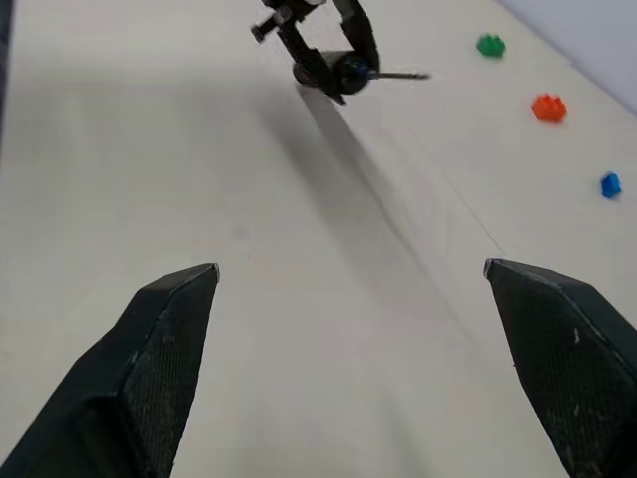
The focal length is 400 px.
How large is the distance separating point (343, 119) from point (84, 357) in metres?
0.39

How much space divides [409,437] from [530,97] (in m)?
0.51

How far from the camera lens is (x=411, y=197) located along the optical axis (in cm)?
37.1

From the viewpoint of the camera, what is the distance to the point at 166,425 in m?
0.07

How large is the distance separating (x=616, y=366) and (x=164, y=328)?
0.07 meters

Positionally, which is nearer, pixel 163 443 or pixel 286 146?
pixel 163 443

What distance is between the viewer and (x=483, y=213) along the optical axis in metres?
0.38

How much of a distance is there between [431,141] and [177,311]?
15.99 inches

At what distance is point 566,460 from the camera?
7.0 centimetres

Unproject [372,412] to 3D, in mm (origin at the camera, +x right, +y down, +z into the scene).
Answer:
(33, 105, 236)

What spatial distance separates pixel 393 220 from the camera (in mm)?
349

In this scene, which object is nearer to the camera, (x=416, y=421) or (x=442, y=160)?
(x=416, y=421)

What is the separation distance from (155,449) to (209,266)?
0.04 metres

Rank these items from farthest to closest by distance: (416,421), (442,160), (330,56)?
1. (442,160)
2. (330,56)
3. (416,421)

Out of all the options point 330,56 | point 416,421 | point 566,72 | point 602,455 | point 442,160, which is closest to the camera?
point 602,455

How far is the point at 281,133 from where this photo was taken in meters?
0.38

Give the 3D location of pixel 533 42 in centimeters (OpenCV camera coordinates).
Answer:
(36.2, -33.1, 65.5)

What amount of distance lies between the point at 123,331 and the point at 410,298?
25.7 cm

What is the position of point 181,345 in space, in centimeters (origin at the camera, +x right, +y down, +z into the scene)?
(-2.7, 2.1, 7.6)

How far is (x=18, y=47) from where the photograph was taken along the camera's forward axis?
382 millimetres

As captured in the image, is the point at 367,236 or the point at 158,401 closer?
the point at 158,401

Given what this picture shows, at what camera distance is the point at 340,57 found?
305 mm

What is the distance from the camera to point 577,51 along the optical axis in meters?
0.63
